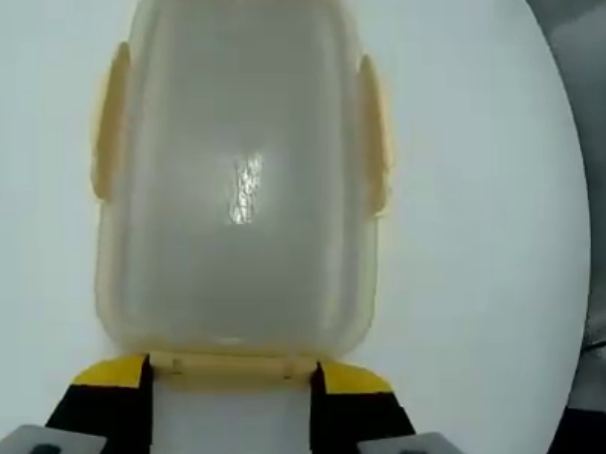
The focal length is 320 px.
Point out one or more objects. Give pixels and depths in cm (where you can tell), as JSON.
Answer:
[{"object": "clear plastic food container", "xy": [236, 171]}, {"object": "yellow latch", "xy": [232, 366], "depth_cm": 10.5}]

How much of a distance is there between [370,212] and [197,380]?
0.10 m

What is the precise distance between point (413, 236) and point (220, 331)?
9.4 cm

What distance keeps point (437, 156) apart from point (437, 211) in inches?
1.08

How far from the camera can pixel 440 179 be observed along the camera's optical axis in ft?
0.49

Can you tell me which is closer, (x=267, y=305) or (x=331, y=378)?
(x=331, y=378)

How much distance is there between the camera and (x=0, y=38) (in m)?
0.10

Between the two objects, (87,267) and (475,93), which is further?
(475,93)

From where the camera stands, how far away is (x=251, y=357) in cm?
11.0

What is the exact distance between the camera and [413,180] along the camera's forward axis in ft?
0.48

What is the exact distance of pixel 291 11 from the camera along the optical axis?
13.7 cm

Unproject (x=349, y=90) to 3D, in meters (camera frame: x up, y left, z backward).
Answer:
(0.063, -0.024, -0.141)

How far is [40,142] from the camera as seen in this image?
108mm

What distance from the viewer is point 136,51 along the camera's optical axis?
11.9 centimetres

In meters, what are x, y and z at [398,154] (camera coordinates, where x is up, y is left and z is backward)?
(0.033, -0.046, -0.146)

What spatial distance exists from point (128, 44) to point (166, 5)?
0.03 metres

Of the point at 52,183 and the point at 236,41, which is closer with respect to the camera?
the point at 52,183

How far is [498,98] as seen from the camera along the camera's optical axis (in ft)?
0.55
